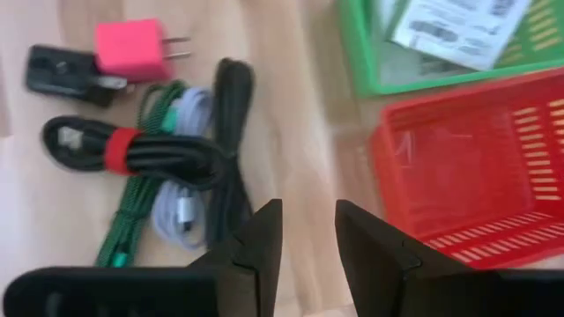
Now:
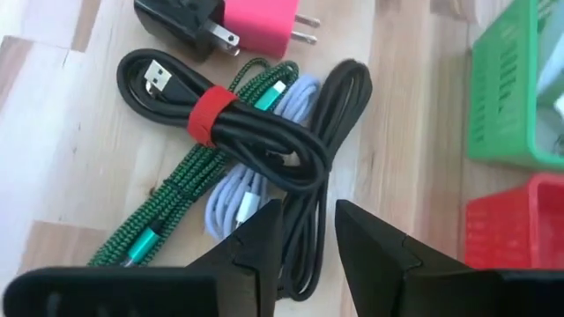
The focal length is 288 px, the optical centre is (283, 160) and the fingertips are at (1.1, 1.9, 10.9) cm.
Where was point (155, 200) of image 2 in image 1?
[115, 228]
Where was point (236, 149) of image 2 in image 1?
[154, 172]
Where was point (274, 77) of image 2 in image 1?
[169, 97]
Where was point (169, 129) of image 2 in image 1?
[103, 172]
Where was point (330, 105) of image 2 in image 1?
[219, 104]
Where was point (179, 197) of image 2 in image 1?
[132, 220]
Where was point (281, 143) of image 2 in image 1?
[183, 156]
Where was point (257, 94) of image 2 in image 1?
[160, 117]
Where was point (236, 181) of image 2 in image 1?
[169, 193]
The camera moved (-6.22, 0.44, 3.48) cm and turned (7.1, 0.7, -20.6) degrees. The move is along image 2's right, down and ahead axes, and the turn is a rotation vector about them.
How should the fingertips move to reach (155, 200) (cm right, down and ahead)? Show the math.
In image 1: (115, 228)
Lens distortion: small
With the camera's turn undone = (115, 228) rotated by (-7.1, -0.7, 20.6) degrees = (86, 199)
Parallax in x = 86 - 155 = -69 px
Pixels from centre = 86 - 283 = -197 px
Depth = (focal length * move right - pixels from centre * move ahead) / parallax = (288 * (-6.22) - (-197) * 3.48) / (-69) = (-1791.36 - (-685.56)) / (-69) = -1105.8 / (-69) = 16.0 cm
Right of the camera = (x - centre x) * depth / focal length = (155 - 283) * 16.0 / 288 = -7.1 cm
Down from the camera = (y - centre y) * depth / focal length = (200 - 160) * 16.0 / 288 = 2.2 cm
Offset = (right, down, depth) - fingertips = (-7.1, 2.2, 16.0) - (1.1, 1.9, 10.9) = (-8.2, 0.3, 5.1) cm
Would closing now pinch that exact spot? no
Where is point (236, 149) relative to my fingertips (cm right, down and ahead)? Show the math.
In image 1: (154, 172)
Lens distortion: small
With the camera's turn undone = (154, 172) rotated by (-7.1, -0.7, 20.6) degrees = (147, 160)
Parallax in x = 147 - 236 = -89 px
Pixels from centre = 147 - 283 = -136 px
Depth = (focal length * move right - pixels from centre * move ahead) / parallax = (288 * (-6.22) - (-136) * 3.48) / (-89) = (-1791.36 - (-473.28)) / (-89) = -1318.08 / (-89) = 14.8 cm
Right of the camera = (x - centre x) * depth / focal length = (236 - 283) * 14.8 / 288 = -2.4 cm
Down from the camera = (y - centre y) * depth / focal length = (149 - 160) * 14.8 / 288 = -0.6 cm
Offset = (right, down, depth) - fingertips = (-2.4, -0.6, 14.8) - (1.1, 1.9, 10.9) = (-3.5, -2.5, 3.9) cm
Would closing now pinch that exact spot? no
